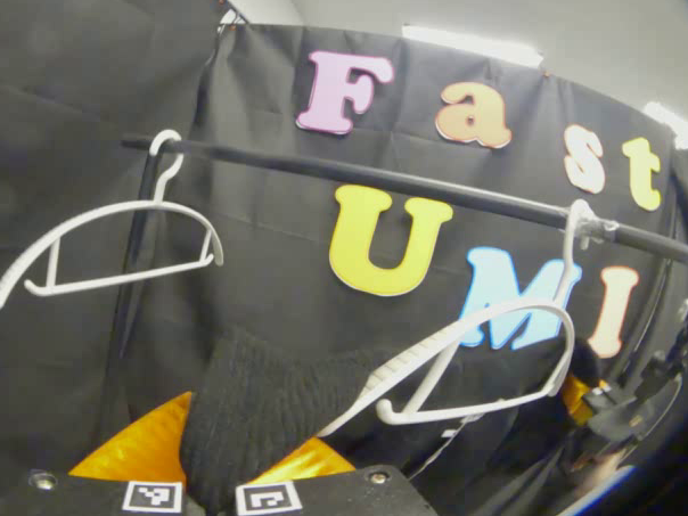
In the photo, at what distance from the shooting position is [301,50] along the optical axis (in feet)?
4.11

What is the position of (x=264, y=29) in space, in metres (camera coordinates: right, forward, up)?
(-0.256, 1.267, 1.117)

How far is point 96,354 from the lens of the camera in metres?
0.93

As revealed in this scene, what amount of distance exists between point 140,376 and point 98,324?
0.867ft

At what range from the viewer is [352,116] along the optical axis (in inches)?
47.55

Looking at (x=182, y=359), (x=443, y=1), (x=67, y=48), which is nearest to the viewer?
(x=67, y=48)

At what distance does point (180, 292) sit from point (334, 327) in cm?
49.4

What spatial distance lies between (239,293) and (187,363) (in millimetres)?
314

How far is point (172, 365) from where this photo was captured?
103.6 cm

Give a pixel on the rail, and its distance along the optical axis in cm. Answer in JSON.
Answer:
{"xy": [449, 193], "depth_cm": 31.7}

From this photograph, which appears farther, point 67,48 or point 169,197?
point 169,197

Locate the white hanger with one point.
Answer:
(472, 363)

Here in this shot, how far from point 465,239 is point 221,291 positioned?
76.2 centimetres

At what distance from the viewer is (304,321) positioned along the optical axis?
1.06m

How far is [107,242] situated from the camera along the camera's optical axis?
0.89 meters

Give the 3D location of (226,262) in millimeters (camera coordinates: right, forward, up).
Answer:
(-360, 1077, -19)

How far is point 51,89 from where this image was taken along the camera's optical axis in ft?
1.88

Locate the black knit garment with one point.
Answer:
(267, 410)

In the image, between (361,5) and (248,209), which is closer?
(248,209)

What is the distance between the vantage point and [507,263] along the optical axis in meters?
1.02
